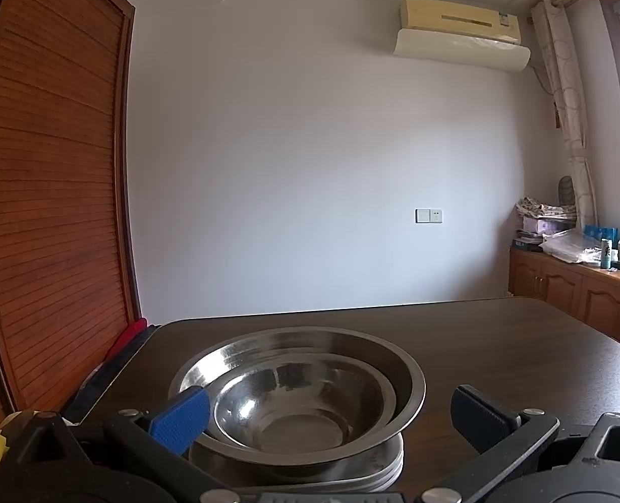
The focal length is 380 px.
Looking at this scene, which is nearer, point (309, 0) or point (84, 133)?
point (84, 133)

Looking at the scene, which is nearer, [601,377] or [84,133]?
[601,377]

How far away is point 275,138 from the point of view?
207.9cm

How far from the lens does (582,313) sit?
4.535 feet

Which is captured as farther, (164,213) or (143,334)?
(164,213)

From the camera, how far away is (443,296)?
2.151 meters

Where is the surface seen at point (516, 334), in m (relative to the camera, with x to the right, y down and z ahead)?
(0.273, 0.104, 0.433)

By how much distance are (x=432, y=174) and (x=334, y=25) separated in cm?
109.6

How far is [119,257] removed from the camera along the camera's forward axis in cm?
117.3

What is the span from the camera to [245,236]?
2146 millimetres

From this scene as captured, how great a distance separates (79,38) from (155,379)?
1054 mm

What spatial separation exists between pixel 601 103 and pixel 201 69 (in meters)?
2.299

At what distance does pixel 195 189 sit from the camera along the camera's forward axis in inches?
83.48

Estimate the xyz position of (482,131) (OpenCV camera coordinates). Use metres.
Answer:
(1.023, -0.760, 2.025)

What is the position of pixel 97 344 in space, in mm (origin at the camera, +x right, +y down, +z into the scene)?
(-647, 258, 976)

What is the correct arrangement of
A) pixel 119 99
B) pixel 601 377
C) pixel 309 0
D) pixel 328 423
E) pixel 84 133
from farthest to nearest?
pixel 309 0
pixel 119 99
pixel 84 133
pixel 601 377
pixel 328 423

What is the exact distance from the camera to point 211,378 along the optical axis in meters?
0.254

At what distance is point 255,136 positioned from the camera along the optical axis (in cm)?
207.9

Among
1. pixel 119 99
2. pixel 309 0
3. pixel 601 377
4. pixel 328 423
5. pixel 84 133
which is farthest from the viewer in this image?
pixel 309 0

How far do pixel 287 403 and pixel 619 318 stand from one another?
60.98 inches

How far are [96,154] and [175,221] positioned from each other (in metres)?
1.134

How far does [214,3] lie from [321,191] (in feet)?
4.826

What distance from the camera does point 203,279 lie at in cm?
218.0
